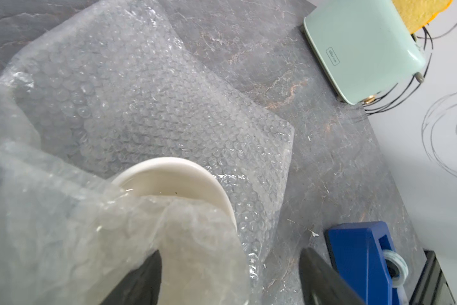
gripper advance to level with the bubble wrap located at (120, 101) (centimetres): 13.1
the bubble wrap located at (120, 101) sideways correction (centimetres; count left as positive): 10.1
